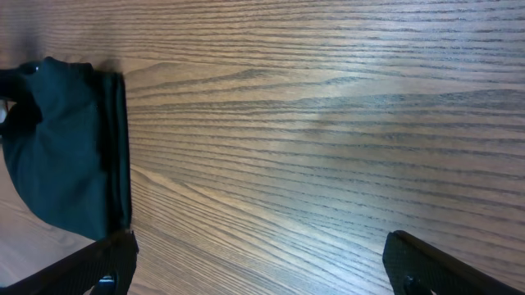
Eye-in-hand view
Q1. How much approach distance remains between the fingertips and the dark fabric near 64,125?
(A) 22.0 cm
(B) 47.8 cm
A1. (A)

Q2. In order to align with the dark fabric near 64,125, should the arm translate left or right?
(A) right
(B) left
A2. (B)

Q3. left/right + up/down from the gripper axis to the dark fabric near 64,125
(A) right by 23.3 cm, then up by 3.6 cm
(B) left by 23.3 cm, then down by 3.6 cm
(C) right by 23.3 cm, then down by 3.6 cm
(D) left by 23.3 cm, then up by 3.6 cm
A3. (B)

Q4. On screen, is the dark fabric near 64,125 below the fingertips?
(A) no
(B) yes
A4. (A)

